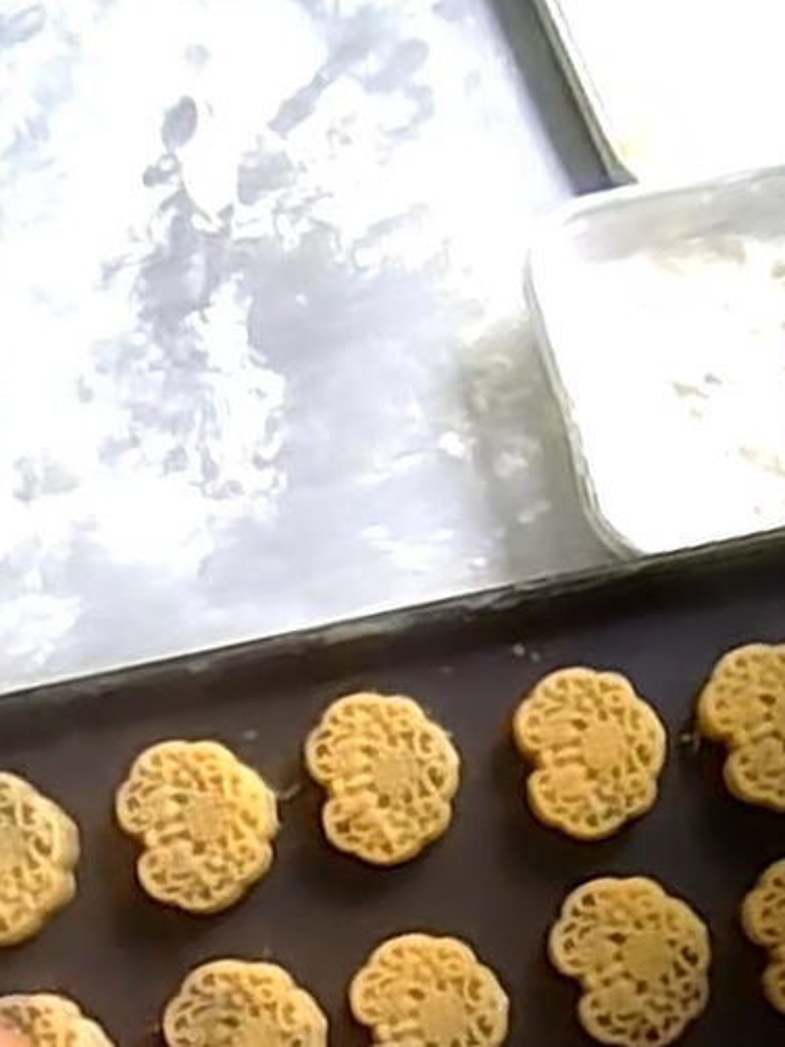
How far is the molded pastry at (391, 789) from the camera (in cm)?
55.3
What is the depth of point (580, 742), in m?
0.544
